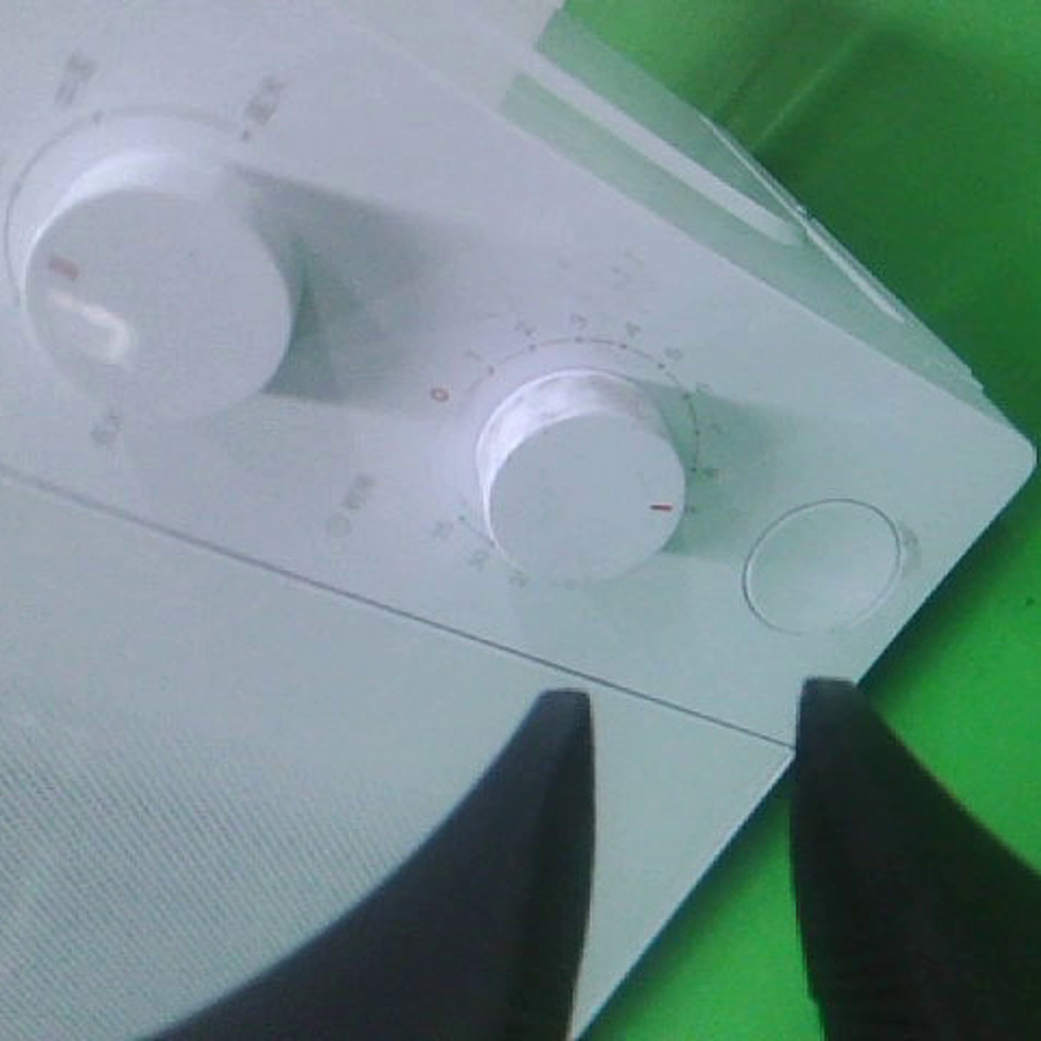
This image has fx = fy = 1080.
For the round button, the width is 3 centimetres.
